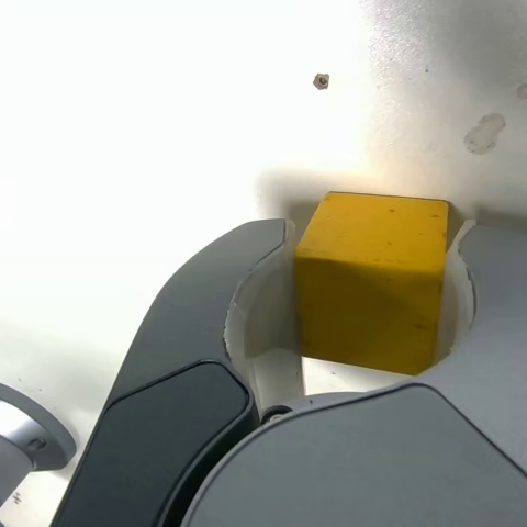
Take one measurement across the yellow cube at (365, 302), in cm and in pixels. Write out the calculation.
Real span: about 5.5 cm
Opposite edges: (358, 365), (377, 195)
Span in the image = sqrt((377 - 358)^2 + (365 - 195)^2) = 171 px
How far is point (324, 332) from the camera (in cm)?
12.2
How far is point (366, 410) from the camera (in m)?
0.06
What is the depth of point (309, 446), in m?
0.06
